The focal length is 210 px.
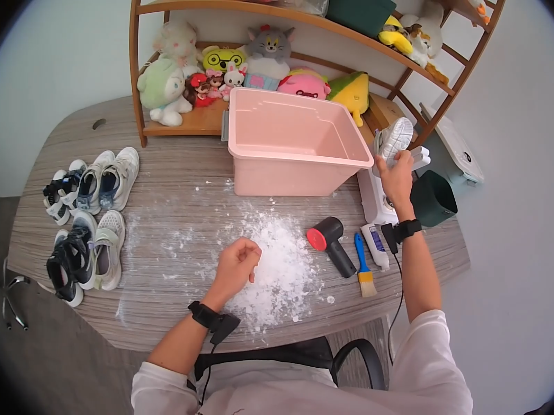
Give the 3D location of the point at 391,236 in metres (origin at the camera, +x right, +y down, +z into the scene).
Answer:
(0.255, 0.066, 0.425)

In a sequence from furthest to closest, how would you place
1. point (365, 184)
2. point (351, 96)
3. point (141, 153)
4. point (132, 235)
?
1. point (351, 96)
2. point (365, 184)
3. point (141, 153)
4. point (132, 235)

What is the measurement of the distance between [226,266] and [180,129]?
1.302ft

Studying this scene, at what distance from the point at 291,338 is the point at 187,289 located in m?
0.241

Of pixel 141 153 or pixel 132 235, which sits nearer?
pixel 132 235

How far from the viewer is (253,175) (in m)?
0.448

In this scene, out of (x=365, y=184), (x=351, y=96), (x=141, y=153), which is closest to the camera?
(x=141, y=153)

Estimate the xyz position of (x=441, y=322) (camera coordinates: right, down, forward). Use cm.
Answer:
(28.4, 20.3, 24.5)

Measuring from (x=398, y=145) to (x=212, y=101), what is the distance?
22.04 inches

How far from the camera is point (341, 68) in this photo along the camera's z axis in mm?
674

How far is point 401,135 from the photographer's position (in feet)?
1.378

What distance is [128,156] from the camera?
443 mm

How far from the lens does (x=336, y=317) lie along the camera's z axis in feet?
1.417

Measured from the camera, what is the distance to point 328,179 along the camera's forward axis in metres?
0.498

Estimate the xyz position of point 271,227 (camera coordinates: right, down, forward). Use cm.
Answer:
(-1.2, 4.7, 50.6)

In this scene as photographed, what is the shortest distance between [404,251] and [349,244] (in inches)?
6.58

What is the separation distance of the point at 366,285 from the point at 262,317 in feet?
0.884

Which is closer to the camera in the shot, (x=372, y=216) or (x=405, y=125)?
(x=405, y=125)

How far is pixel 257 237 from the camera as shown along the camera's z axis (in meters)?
0.485

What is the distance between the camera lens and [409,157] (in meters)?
0.422

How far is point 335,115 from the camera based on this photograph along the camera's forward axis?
54.3cm

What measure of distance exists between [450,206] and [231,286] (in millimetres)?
755
